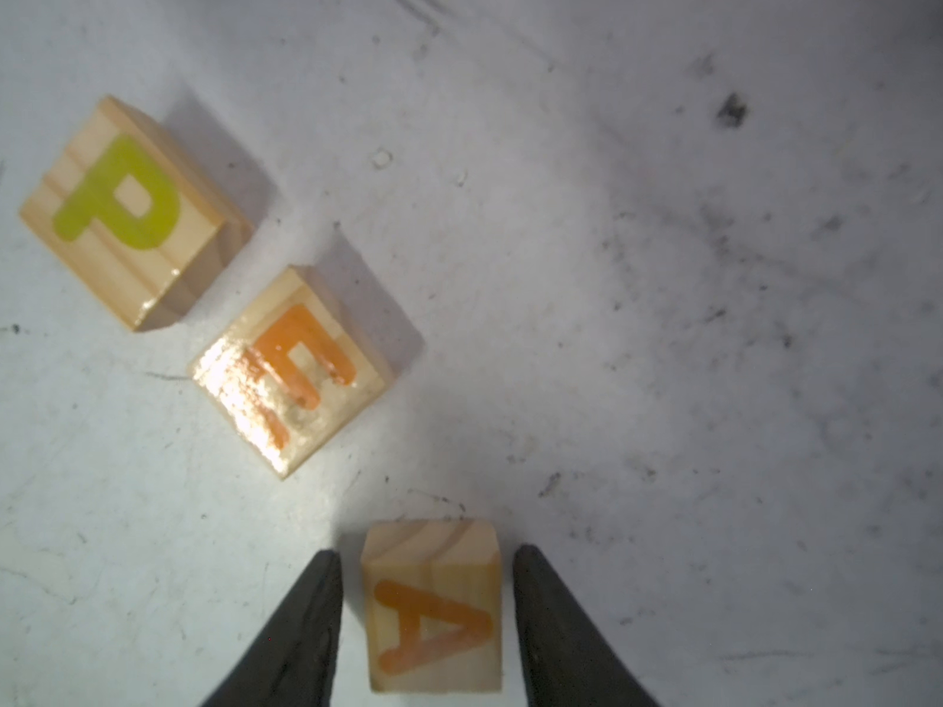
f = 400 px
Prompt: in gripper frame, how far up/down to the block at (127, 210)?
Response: Up by 7.5 centimeters

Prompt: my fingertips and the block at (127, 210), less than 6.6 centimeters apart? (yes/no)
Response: No

